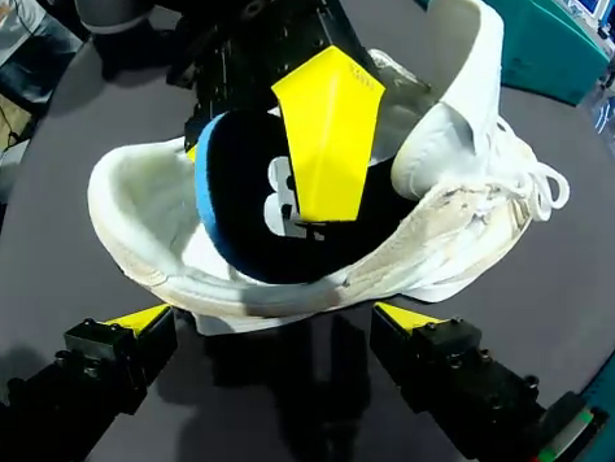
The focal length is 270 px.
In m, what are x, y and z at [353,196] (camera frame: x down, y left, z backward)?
(-0.008, -0.012, -0.068)

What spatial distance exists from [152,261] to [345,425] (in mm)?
160

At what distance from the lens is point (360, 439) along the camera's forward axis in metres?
0.145

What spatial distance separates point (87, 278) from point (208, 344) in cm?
11.4

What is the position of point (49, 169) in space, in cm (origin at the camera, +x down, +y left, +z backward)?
(-6.2, 27.5, -19.3)

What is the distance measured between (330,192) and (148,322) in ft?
0.253

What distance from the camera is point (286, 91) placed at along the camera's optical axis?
0.213 ft

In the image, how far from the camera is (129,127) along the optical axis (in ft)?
0.698

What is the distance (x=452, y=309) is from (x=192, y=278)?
0.578ft

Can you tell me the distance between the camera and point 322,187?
0.063 m

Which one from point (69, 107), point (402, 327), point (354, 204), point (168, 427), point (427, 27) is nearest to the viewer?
point (354, 204)

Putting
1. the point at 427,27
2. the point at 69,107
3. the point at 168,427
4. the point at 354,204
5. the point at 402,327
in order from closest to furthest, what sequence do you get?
the point at 354,204 → the point at 402,327 → the point at 168,427 → the point at 69,107 → the point at 427,27

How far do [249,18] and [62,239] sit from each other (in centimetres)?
23.5

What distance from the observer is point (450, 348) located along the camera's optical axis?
0.070m

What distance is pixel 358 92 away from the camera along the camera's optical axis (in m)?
0.062

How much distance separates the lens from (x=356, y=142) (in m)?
0.065

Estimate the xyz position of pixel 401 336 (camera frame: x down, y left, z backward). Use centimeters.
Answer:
(3.7, -3.3, -8.7)

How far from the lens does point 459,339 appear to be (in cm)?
7.3

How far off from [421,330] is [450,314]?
0.398ft

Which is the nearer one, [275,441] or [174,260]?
[174,260]

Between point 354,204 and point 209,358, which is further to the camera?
point 209,358

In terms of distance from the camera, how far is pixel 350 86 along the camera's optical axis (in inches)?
2.35

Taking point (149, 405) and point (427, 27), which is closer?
point (149, 405)
